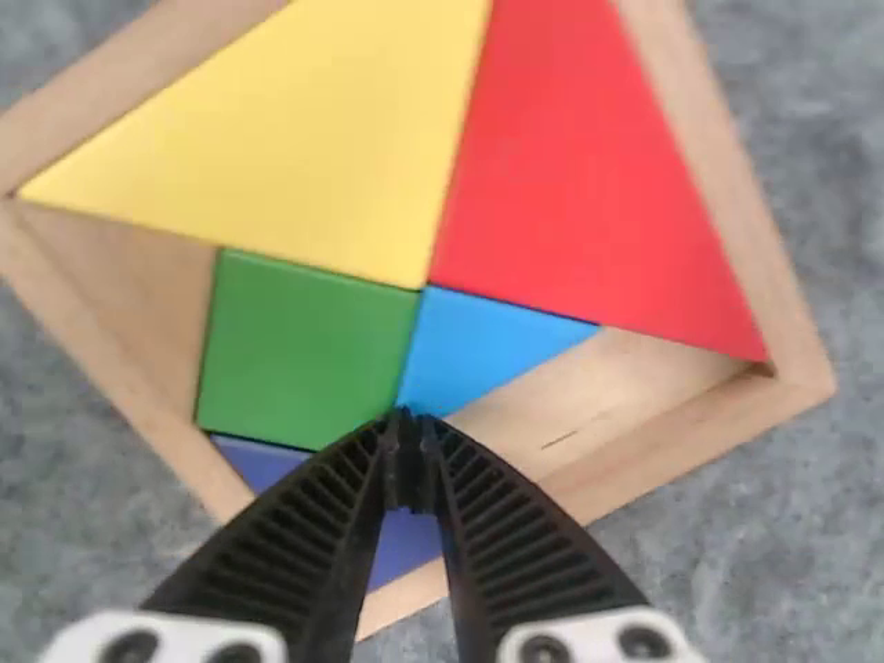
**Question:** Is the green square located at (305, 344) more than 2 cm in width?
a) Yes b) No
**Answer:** a

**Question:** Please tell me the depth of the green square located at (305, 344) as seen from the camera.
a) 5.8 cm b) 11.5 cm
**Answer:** b

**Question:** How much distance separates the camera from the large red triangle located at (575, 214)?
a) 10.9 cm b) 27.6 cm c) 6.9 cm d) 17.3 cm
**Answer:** a

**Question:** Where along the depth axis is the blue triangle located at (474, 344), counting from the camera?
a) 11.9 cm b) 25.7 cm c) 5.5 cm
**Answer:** a

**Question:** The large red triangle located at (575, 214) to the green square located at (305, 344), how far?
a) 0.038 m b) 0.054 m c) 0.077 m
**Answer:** b

